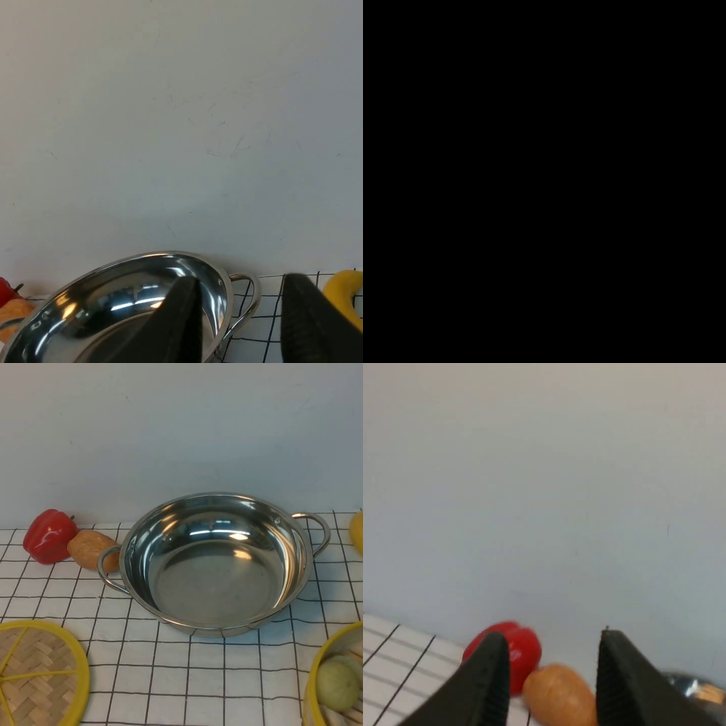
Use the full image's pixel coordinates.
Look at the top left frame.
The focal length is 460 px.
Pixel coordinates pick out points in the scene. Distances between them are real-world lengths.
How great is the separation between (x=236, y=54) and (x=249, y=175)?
15.3 centimetres

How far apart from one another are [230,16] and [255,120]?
0.12m

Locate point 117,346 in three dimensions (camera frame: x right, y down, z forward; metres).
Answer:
(-0.082, 0.213, 0.598)

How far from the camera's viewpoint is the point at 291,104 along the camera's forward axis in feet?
1.71

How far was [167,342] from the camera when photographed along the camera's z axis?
0.08 metres

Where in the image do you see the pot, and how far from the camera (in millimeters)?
(119, 303), 636 millimeters

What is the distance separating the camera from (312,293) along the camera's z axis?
101mm

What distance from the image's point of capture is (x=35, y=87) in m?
0.61

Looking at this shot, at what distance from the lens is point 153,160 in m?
0.61

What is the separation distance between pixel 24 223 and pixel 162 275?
0.25 meters

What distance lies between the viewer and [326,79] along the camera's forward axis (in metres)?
0.50

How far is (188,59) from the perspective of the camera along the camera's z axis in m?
0.53

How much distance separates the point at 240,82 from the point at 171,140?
0.12 meters

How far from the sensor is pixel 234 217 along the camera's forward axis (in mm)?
619

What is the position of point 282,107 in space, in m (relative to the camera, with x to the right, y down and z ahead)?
(0.118, -0.087, 0.527)

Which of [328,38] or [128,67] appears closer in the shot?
[328,38]

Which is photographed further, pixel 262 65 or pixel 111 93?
pixel 111 93

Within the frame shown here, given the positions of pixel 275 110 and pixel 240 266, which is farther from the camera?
pixel 240 266
